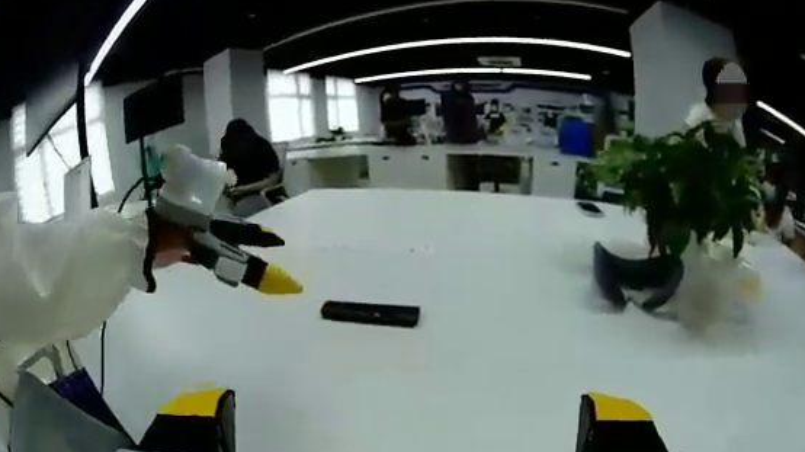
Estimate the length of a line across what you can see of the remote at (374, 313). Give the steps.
Physical size ≈ 14.5 cm
Edge pixels: (321, 310), (419, 317)
Apparent size = √((419 − 321)² + (317 − 310)²) = 98 px
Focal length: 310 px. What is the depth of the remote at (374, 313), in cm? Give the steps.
Depth = focal length × physical size / apparent size = 310 × 14.5 / 98 = 45.9 cm
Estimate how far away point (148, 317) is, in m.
0.424
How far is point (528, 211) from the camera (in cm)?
86.1
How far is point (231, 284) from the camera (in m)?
0.284
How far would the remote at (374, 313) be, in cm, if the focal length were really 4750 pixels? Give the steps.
Depth = focal length × physical size / apparent size = 4750 × 14.5 / 98 = 702.8 cm
